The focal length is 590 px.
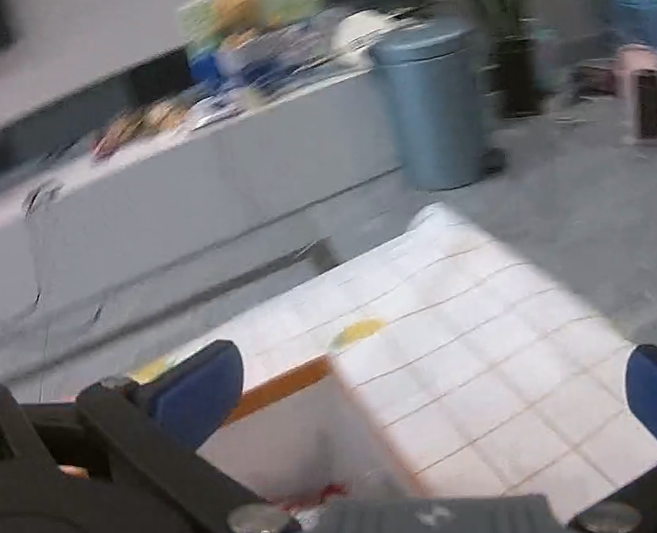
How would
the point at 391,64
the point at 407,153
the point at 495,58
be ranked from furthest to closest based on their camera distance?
1. the point at 495,58
2. the point at 407,153
3. the point at 391,64

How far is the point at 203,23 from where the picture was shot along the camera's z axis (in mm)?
1516

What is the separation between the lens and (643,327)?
0.92 m

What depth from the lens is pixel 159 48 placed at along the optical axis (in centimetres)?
154.6

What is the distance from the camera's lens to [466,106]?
4.511 feet

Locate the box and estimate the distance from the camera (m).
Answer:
(277, 383), 0.312 m

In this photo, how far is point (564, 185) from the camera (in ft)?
4.40

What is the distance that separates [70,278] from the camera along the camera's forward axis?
1.47 meters

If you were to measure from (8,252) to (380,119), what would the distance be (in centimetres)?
104.0

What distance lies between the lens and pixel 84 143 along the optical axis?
1.67m

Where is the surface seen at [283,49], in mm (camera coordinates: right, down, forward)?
(-132, -568, 1521)

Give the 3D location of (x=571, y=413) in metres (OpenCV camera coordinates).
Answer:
(0.154, 0.099, 0.361)

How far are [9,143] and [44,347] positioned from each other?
0.59 m

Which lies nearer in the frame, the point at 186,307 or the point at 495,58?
the point at 186,307

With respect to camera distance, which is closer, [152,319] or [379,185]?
[152,319]

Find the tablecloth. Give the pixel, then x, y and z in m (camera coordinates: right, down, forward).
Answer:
(494, 363), at (0.119, 0.072, 0.422)

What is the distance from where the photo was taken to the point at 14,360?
4.626ft

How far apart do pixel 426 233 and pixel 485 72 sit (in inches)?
51.57

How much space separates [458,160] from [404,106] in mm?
190
